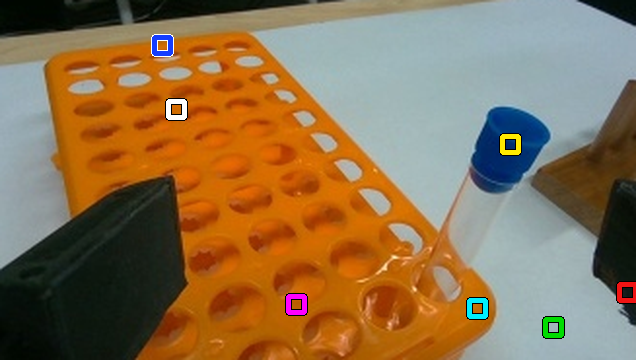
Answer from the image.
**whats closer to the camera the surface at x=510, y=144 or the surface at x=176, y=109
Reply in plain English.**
It looks like the surface at x=510, y=144 is nearer.

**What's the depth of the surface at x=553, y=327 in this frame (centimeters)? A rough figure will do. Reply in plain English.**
It's about 19 cm away.

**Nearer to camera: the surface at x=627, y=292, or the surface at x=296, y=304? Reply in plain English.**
The surface at x=627, y=292 is closer to the camera.

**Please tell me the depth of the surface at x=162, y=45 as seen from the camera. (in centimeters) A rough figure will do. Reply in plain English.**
I'd estimate 27 cm.

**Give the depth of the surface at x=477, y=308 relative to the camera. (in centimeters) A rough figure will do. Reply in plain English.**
Maybe 14 cm.

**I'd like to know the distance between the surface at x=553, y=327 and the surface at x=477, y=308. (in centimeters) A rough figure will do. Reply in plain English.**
They're about 8 cm apart.

